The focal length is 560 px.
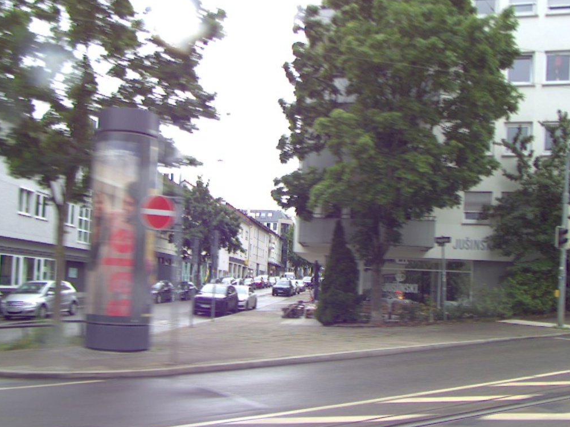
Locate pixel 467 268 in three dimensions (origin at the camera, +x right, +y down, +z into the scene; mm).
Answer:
(7596, 2258, 24573)

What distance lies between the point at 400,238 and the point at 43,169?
14.2m

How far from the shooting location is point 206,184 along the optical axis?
51007 mm

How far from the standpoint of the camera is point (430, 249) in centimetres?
2423

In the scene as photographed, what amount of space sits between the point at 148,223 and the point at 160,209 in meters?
0.33

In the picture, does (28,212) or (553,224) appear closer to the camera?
(553,224)

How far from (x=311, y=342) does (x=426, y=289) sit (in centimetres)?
1438

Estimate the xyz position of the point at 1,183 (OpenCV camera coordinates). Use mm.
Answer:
(-14454, -1520, 27442)

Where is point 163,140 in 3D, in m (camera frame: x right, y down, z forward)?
(-2.92, -1.67, 13.37)

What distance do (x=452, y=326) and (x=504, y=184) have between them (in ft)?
27.4

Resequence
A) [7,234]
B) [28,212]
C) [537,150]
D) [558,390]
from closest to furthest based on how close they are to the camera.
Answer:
[558,390] → [537,150] → [7,234] → [28,212]

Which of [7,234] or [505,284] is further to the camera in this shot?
[7,234]

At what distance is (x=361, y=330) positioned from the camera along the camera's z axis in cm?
1687

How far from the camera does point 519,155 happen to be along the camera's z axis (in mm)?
23361

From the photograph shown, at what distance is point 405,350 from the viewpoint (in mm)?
12462

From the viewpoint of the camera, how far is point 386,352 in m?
12.1

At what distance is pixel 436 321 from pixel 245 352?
10.2m

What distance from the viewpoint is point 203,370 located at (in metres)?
9.47

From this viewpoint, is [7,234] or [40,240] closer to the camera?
[7,234]

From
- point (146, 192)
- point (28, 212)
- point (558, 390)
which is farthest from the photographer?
point (28, 212)

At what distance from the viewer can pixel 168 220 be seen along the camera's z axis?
975 cm

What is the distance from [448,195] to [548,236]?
3914 mm

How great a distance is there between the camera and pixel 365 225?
20.2m
